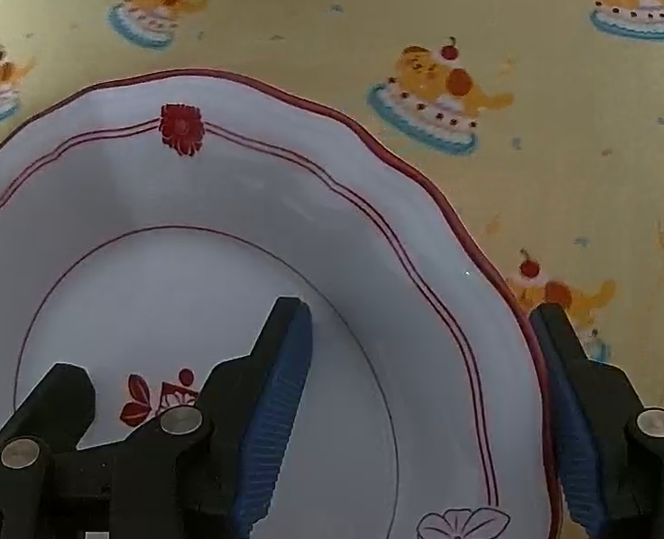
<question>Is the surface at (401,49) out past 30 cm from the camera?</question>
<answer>no</answer>
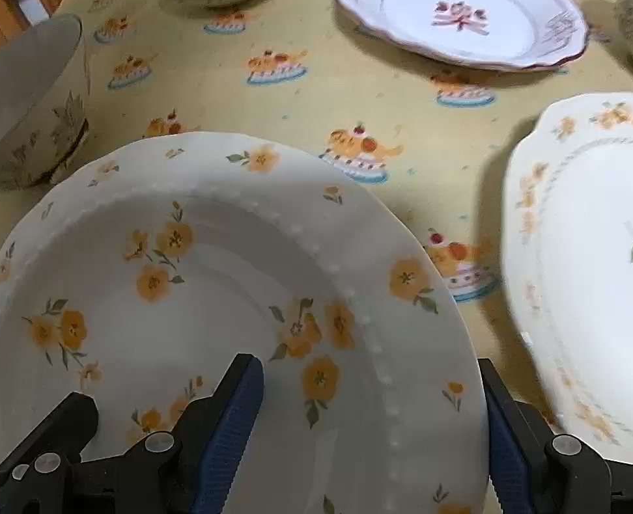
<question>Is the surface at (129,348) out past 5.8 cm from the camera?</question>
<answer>yes</answer>
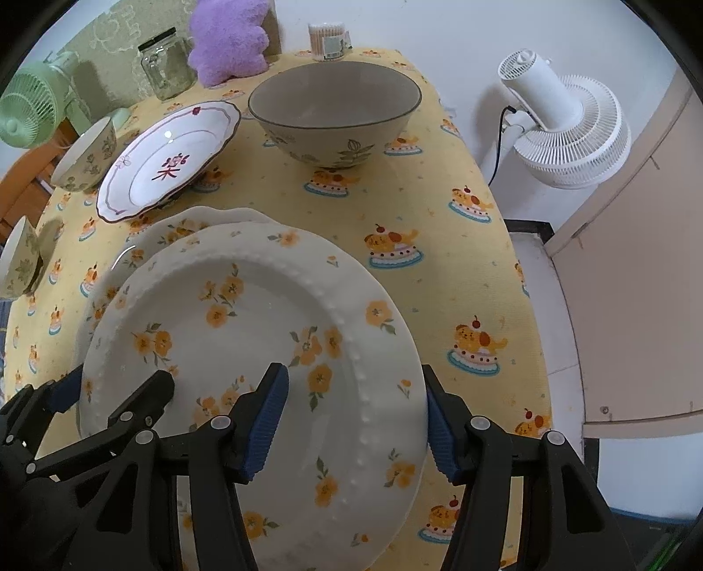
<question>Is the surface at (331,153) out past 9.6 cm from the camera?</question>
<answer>yes</answer>
